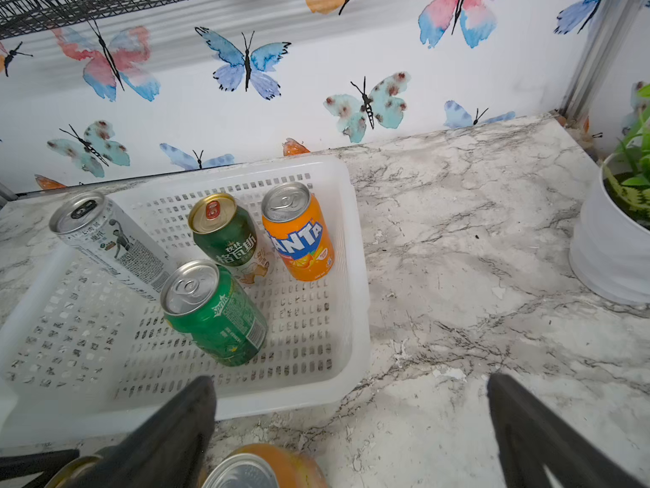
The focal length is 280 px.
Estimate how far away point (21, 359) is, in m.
0.257
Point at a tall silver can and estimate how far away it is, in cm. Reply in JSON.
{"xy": [90, 222], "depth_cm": 27.7}
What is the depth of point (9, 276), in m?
0.457
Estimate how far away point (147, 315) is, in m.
0.373
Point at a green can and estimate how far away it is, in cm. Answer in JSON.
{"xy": [208, 309], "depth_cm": 24.3}
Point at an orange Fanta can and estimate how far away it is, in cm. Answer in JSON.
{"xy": [293, 220], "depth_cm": 28.3}
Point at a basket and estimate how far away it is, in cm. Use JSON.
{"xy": [93, 359], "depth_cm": 31.1}
